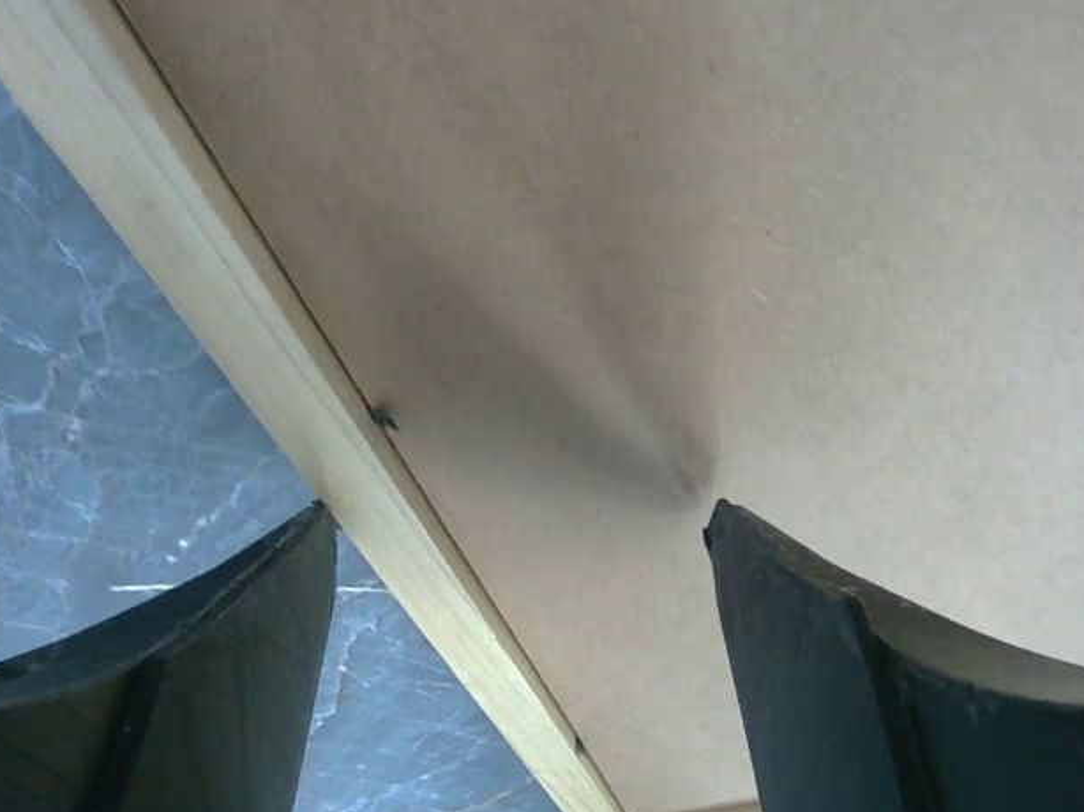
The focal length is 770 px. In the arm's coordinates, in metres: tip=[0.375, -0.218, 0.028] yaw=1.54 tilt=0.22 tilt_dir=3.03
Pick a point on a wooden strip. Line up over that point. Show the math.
Wooden strip: at (60, 48)
Where the gripper would land: (527, 478)
Gap right in the image ≈ -0.063 m
Gap up in the image ≈ 0.084 m
Image right, in the arm's axes = (cos(yaw), sin(yaw)) = (cos(1.54), sin(1.54)) = (0.031, 1.000)
Image up, in the arm's axes = (-sin(yaw), cos(yaw)) = (-1.000, 0.031)
Move = gap right * image right + gap up * image up = -0.063 * (0.031, 1.000) + 0.084 * (-1.000, 0.031) = (-0.086, -0.060) m
New position = tip + move = (0.375, -0.218) + (-0.086, -0.060) = (0.289, -0.278) m
Distance to move = sqrt((-0.086)^2 + (-0.060)^2) = 0.105 m
Lined up before moving (within 0.02 m)? 0.105 >= 0.02, so no
